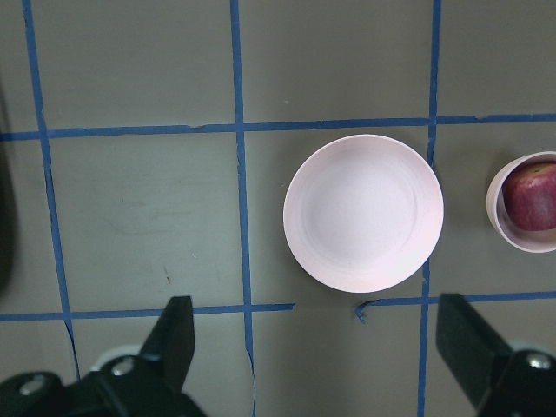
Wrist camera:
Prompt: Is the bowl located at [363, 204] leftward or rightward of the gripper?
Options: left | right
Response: right

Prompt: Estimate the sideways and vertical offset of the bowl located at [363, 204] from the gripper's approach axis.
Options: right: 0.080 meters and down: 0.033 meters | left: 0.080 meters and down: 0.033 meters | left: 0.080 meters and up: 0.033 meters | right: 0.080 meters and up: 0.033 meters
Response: right: 0.080 meters and down: 0.033 meters

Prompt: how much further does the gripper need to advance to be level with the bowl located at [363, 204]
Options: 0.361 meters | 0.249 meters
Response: 0.361 meters

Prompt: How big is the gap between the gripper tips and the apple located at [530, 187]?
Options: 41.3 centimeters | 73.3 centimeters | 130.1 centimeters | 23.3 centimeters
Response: 41.3 centimeters

